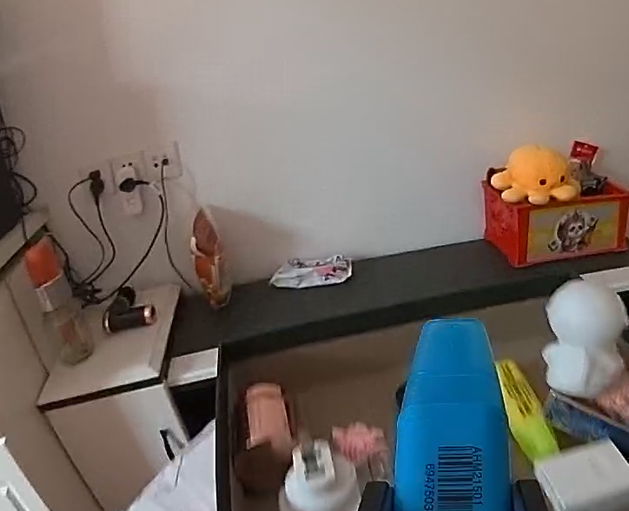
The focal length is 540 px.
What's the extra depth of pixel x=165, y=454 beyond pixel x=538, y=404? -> 76cm
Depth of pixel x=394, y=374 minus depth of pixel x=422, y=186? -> -93cm
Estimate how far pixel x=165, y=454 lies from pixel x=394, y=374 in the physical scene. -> 85cm
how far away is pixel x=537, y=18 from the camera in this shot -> 118cm
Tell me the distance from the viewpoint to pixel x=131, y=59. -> 114cm
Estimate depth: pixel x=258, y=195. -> 129cm
